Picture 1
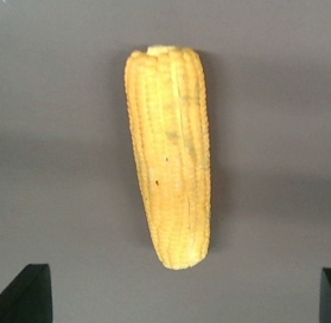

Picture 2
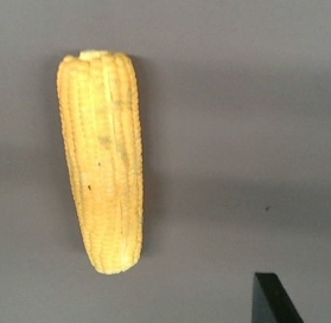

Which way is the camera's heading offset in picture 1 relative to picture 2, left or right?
Left.
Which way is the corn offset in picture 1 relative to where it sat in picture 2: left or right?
Right.
